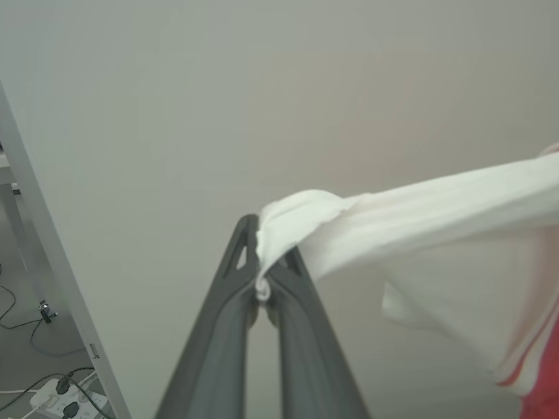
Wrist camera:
Let me know how far beyond point <340, 3> point <472, 164> sits along the viewing direction. Give it in centimetres. Round it. Spell it out.
Answer:
ten centimetres
What distance separates point <229, 155> from the camera? Give it in centimetres. Round it. Spell it out.
Answer:
thirty-eight centimetres
distance from camera to point <238, 90>? Give it in centimetres. Round it. Spell it out.
Answer:
thirty-five centimetres
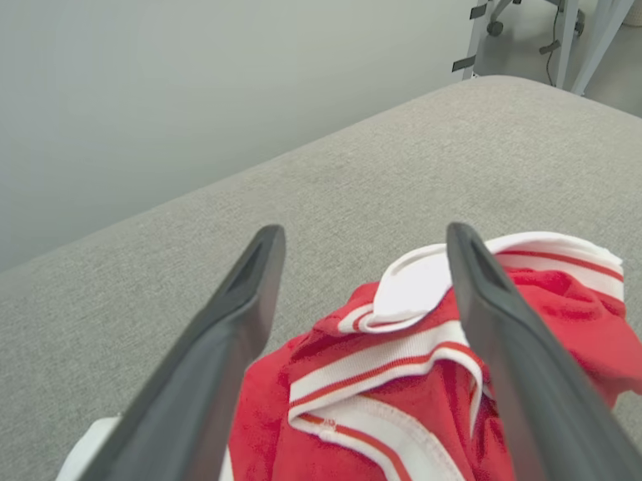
What distance separates point <47, 80> from the camera? Give it in centimetres. Round it. Spell it out.
Answer:
thirty-nine centimetres
distance from camera to point <442, 176>? Give it in centimetres. Round it. Spell it out.
Answer:
thirty-four centimetres
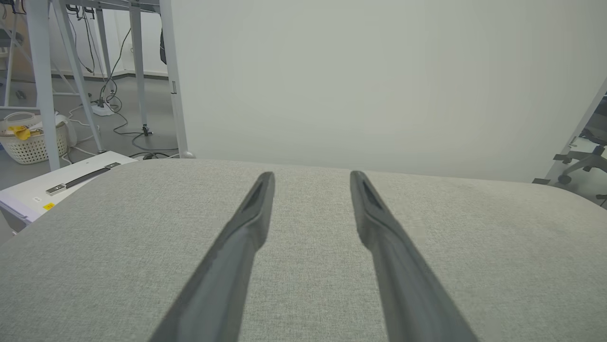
What distance separates point <316, 242> from the camera? Give it in centimetres. Round it. Spell it out.
Answer:
twenty-seven centimetres
distance from camera to point <496, 209>? Give it in centimetres. Round it. Spell it out.
Answer:
thirty-eight centimetres
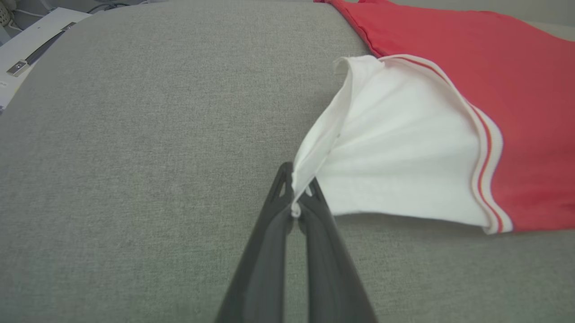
What distance separates point <231, 224> from the camera? Give it in centimetres. Round it. Spell it out.
Answer:
fourteen centimetres
distance from camera to point <221, 219>? Give it in centimetres. Round it. Spell it out.
Answer:
fourteen centimetres
